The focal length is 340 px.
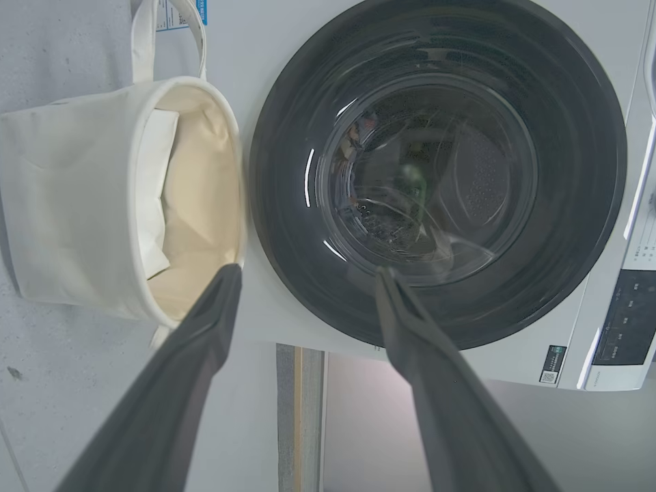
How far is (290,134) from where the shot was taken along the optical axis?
427 millimetres

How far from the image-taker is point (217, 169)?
17.71 inches

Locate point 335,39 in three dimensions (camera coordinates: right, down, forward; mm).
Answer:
(9, -241, 380)

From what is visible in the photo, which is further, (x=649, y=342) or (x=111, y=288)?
(x=649, y=342)

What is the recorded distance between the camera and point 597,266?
1.365 feet

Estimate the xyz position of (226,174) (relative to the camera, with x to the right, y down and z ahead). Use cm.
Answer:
(-14.0, -9.8, 45.4)

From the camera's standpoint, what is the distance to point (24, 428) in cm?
43.4

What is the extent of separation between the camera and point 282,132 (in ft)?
1.384

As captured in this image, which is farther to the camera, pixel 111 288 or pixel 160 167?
pixel 160 167

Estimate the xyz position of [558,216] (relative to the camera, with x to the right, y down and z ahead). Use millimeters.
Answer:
(270, -34, 392)

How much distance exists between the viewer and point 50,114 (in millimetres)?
289

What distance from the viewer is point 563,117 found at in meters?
0.362

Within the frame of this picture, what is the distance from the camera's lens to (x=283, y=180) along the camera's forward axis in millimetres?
445

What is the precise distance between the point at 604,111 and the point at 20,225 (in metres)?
0.601

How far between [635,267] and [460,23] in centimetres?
36.2

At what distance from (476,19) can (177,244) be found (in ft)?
1.612

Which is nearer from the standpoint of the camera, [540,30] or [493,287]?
[540,30]

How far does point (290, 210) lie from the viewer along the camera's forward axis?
45.9 cm

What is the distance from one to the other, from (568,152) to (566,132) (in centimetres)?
2.1

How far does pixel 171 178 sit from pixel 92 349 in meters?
0.328

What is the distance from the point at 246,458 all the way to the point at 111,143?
1292mm
